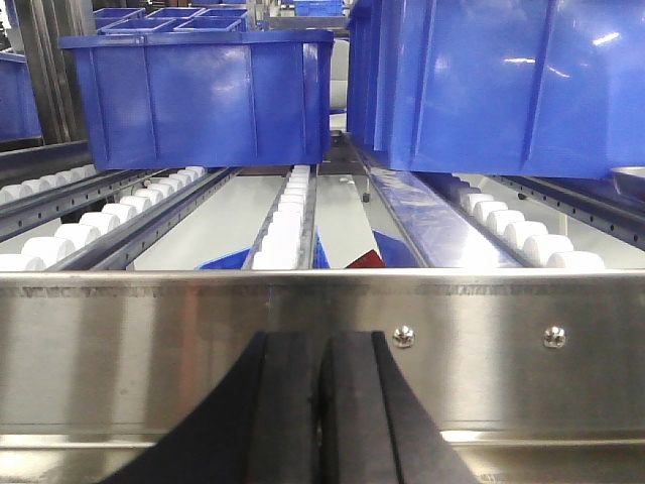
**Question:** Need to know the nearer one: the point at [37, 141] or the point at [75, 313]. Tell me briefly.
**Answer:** The point at [75, 313] is in front.

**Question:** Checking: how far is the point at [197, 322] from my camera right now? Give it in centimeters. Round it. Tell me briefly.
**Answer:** 20 cm or so.

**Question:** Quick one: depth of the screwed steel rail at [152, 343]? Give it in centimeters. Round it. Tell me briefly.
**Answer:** Estimated at 20 cm.

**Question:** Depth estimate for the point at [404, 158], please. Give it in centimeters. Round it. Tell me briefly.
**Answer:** It's about 47 cm away.

